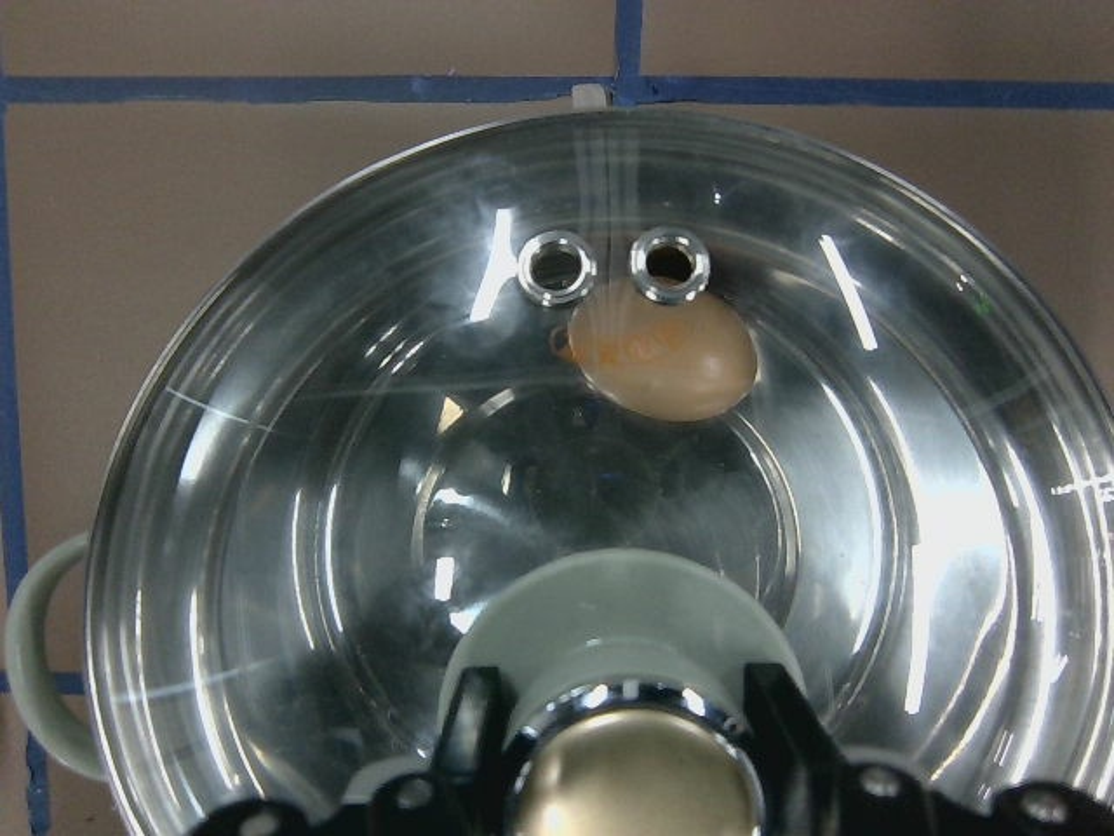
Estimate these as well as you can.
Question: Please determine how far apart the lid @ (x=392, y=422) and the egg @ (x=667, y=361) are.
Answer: about 90 mm

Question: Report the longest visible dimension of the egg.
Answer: about 59 mm

